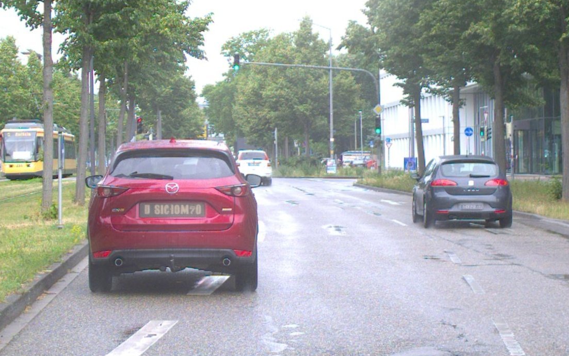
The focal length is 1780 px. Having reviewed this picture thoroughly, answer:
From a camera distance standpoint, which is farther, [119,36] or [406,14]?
[406,14]

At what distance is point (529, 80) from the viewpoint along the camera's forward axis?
186ft

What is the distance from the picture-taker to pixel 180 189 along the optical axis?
1807cm

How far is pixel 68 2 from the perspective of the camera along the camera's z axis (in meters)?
37.3

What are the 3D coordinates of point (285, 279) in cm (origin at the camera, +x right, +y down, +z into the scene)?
(0, 120, 2105)

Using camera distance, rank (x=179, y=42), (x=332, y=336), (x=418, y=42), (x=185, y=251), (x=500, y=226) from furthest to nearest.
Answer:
(x=418, y=42) > (x=179, y=42) > (x=500, y=226) > (x=185, y=251) > (x=332, y=336)

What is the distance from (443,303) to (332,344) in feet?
13.0

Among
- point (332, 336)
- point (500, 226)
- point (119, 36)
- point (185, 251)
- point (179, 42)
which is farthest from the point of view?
point (179, 42)

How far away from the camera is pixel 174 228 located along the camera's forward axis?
18069 millimetres

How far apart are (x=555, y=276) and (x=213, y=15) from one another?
43.5 m

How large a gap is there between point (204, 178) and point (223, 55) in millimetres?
57272

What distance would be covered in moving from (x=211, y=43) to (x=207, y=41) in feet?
0.78

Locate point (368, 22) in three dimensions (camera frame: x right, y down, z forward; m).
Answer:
(3.61, -6.70, 77.15)

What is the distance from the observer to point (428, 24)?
2185 inches

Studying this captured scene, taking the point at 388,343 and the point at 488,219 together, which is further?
the point at 488,219

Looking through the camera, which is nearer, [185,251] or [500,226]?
[185,251]

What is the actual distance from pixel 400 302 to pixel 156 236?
2567 mm

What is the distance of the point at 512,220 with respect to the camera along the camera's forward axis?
3489cm

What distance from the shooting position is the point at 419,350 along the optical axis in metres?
13.6

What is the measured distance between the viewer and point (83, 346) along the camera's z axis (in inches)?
554

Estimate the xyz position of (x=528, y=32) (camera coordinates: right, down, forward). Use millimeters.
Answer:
(6311, -3730, 46229)

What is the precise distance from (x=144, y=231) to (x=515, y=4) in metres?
29.8

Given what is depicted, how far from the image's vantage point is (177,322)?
15769 millimetres
